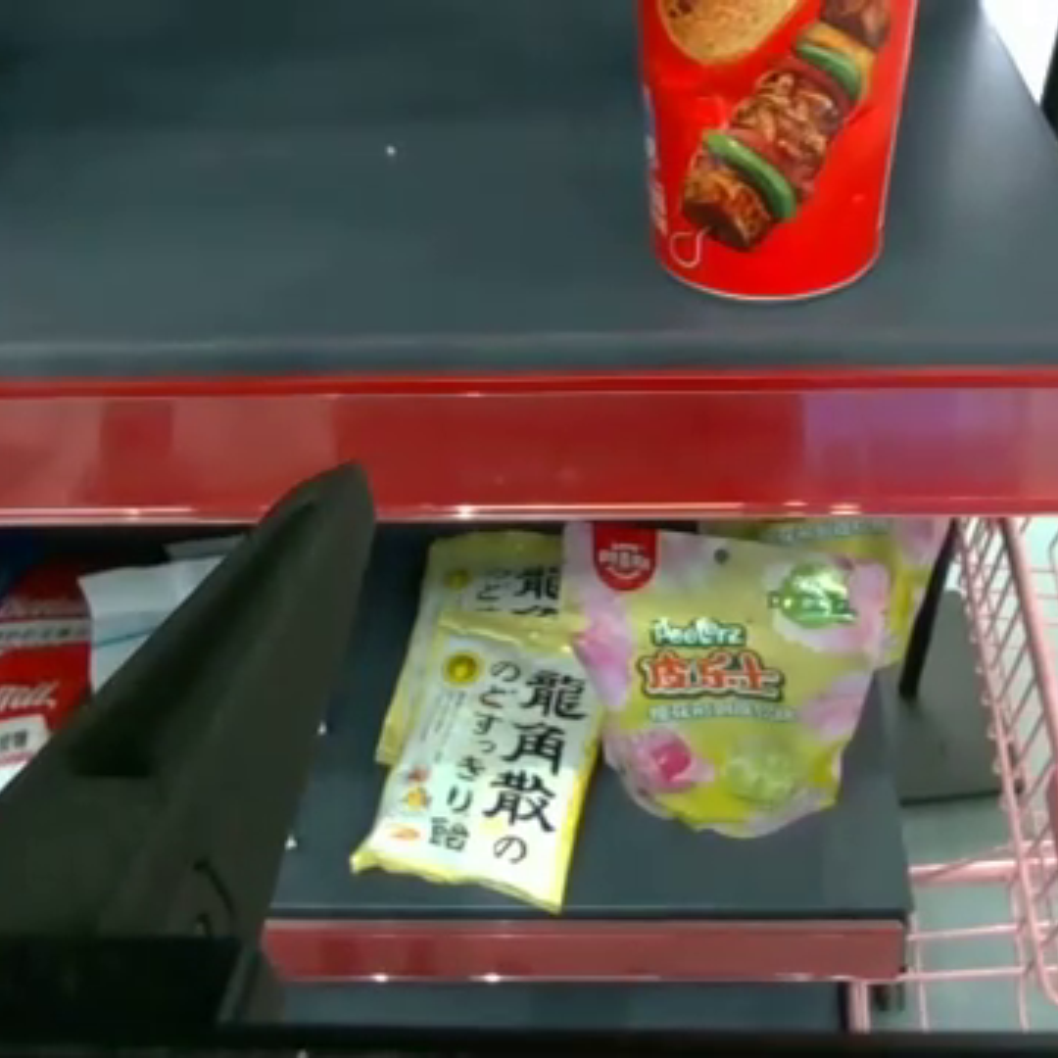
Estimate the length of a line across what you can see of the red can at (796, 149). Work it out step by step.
True span ≈ 5.9 cm
Edge pixels: (653, 149), (891, 149)
Span in the image = 891 - 653 = 238 px
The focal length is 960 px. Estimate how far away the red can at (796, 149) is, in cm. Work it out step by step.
Depth = focal length * true span / span in the image = 960 * 5.9 / 238 = 23.8 cm
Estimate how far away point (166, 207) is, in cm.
30.3
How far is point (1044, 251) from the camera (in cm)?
27.4
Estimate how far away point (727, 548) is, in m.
0.503
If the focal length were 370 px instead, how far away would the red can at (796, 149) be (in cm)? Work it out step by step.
Depth = focal length * true span / span in the image = 370 * 5.9 / 238 = 9.2 cm
